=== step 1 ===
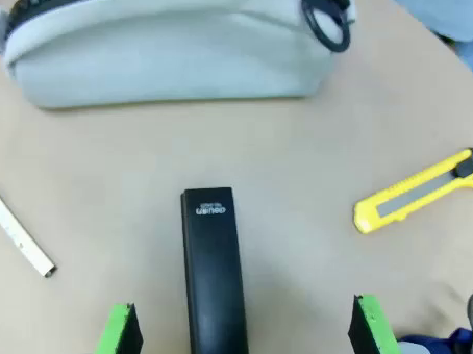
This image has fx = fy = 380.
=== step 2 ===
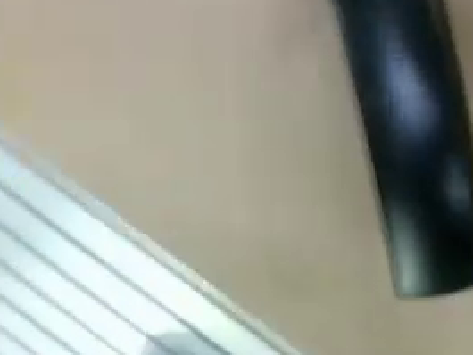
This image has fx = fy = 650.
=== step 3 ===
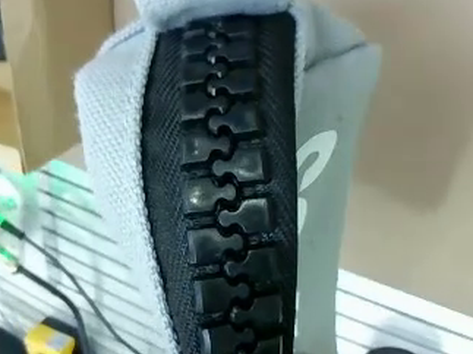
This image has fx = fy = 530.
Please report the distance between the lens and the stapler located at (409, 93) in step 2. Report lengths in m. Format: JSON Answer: {"estimate_m": 0.166}
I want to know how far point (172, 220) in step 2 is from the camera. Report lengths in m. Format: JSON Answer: {"estimate_m": 0.250}
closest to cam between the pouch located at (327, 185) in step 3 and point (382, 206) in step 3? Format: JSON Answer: {"estimate": "pouch located at (327, 185) in step 3"}
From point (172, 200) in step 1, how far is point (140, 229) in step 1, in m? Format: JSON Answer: {"estimate_m": 0.028}
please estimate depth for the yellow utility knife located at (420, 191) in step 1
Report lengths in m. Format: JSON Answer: {"estimate_m": 0.273}
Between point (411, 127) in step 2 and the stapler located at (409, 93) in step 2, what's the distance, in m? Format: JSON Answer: {"estimate_m": 0.009}
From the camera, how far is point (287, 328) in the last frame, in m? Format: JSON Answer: {"estimate_m": 0.085}
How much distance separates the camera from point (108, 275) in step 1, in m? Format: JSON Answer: {"estimate_m": 0.231}
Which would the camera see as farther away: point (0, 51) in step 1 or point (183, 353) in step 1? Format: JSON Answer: {"estimate": "point (183, 353) in step 1"}
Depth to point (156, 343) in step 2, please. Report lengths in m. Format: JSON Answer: {"estimate_m": 0.460}
